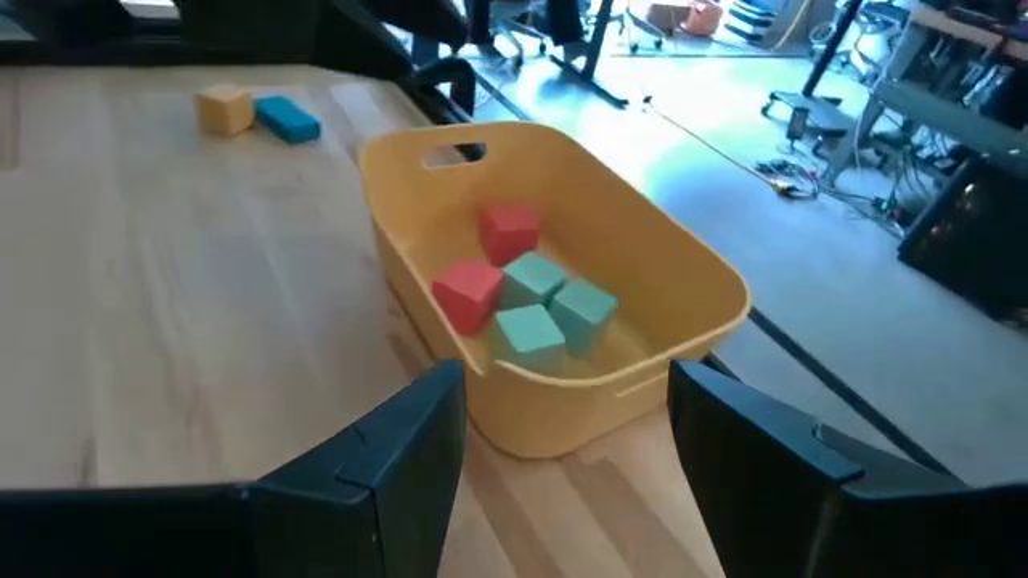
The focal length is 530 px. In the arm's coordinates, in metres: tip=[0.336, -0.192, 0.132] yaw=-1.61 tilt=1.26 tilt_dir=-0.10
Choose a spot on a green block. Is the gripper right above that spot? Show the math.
Green block: at (583, 305)
Spot straight below the gripper: below the picture
Offset right in the picture ≈ 0.043 m
Offset up in the picture ≈ 0.153 m
Picture right, in the arm's axes = (cos(yaw), sin(yaw)) = (cos(-1.61), sin(-1.61)) = (-0.039, -0.999)
Picture up, in the arm's axes = (-sin(yaw), cos(yaw)) = (0.999, -0.039)
Move = offset right × picture right + offset up × picture up = 0.043 × (-0.039, -0.999) + 0.153 × (0.999, -0.039) = (0.151, -0.049) m
New position = tip + move = (0.336, -0.192) + (0.151, -0.049) = (0.487, -0.241) m
Length of the move = √(0.151² + (-0.049)²) = 0.159 m
Lined up (within 0.02 m)? 0.159 ≥ 0.02, so no
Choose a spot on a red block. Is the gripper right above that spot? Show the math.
Red block: at (508, 222)
Spot straight below the gripper: below the picture
Offset right in the picture ≈ -0.002 m
Offset up in the picture ≈ 0.227 m
Picture right, in the arm's axes = (cos(yaw), sin(yaw)) = (cos(-1.61), sin(-1.61)) = (-0.039, -0.999)
Picture up, in the arm's axes = (-sin(yaw), cos(yaw)) = (0.999, -0.039)
Move = offset right × picture right + offset up × picture up = -0.002 × (-0.039, -0.999) + 0.227 × (0.999, -0.039) = (0.227, -0.007) m
New position = tip + move = (0.336, -0.192) + (0.227, -0.007) = (0.563, -0.199) m
Length of the move = √(0.227² + (-0.007)²) = 0.227 m
Lined up (within 0.02 m)? 0.227 ≥ 0.02, so no
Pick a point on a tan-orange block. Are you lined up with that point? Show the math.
Tan-orange block: at (222, 101)
Spot straight below the gripper: below the picture
Offset right in the picture ≈ -0.232 m
Offset up in the picture ≈ 0.336 m
Picture right, in the arm's axes = (cos(yaw), sin(yaw)) = (cos(-1.61), sin(-1.61)) = (-0.039, -0.999)
Picture up, in the arm's axes = (-sin(yaw), cos(yaw)) = (0.999, -0.039)
Move = offset right × picture right + offset up × picture up = -0.232 × (-0.039, -0.999) + 0.336 × (0.999, -0.039) = (0.345, 0.219) m
New position = tip + move = (0.336, -0.192) + (0.345, 0.219) = (0.681, 0.027) m
Length of the move = √(0.345² + 0.219²) = 0.409 m
Lined up (within 0.02 m)? 0.409 ≥ 0.02, so no
